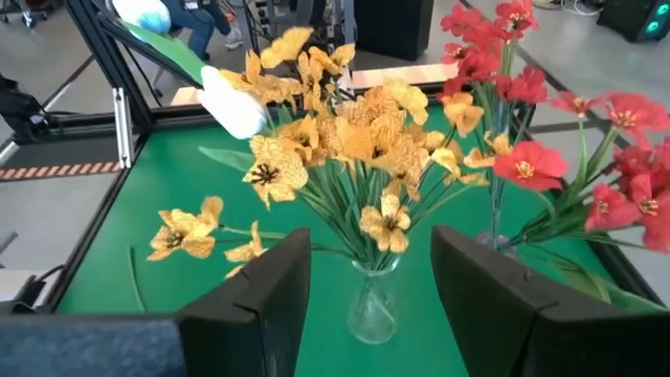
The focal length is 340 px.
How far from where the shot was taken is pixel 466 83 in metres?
0.305

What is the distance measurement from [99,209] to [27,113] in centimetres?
34.9

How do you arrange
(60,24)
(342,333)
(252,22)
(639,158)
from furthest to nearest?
(60,24) → (252,22) → (342,333) → (639,158)

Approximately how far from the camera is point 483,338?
7.4cm

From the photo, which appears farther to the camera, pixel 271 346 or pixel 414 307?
pixel 414 307

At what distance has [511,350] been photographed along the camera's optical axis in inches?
2.50

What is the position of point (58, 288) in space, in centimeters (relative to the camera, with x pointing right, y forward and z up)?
(-38.1, 46.0, -14.0)

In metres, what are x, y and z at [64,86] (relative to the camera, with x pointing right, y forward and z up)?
(-2.246, 2.776, 0.835)

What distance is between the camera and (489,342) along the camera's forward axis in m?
0.071

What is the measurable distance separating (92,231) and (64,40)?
4208 mm

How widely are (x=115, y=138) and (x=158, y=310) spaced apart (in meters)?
0.460

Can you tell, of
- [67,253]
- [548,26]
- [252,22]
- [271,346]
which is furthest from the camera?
[548,26]

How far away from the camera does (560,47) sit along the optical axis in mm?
2688

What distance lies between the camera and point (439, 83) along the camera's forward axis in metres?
0.750

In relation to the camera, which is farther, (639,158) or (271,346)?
(639,158)

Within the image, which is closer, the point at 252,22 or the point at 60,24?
the point at 252,22

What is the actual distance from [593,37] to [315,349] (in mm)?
3505

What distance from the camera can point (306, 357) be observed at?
1.251 ft

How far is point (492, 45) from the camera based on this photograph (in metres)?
0.309

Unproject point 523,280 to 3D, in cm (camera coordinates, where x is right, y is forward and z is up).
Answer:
(3.8, 6.8, -1.9)

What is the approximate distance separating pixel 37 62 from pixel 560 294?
437.0cm

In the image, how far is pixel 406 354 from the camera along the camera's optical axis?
377mm

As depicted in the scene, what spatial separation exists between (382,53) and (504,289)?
9.366 feet
